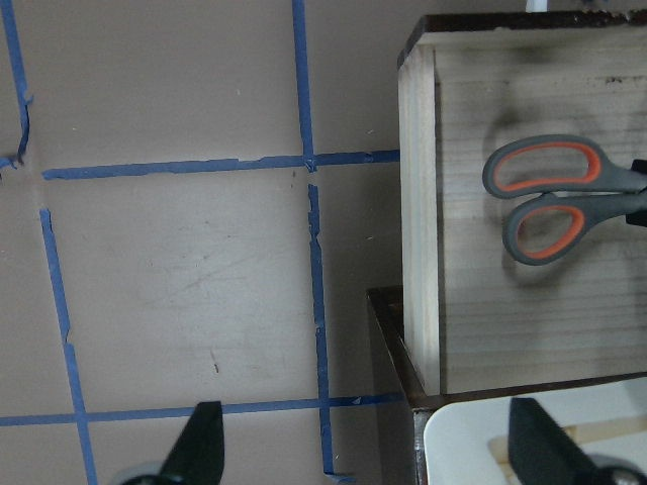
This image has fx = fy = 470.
how far apart the spot at pixel (397, 110) and the spot at pixel (396, 184)
Give it in centimetres.
Answer: About 6.4cm, straight-line.
Let me know the depth of the spot at pixel (397, 110). Give it in centimetres.
Answer: It's roughly 41.2cm from the lens.
What's the spatial distance between the spot at pixel (17, 326) and the spot at pixel (37, 93), in centimetres?
Answer: My estimate is 21.6cm.
Say the depth of the spot at pixel (616, 120). Give it in centimetres.
Answer: 30.8cm or so.
Straight-line distance, the spot at pixel (279, 294) to the spot at pixel (616, 120), in centimetres?
Answer: 30.0cm or so.
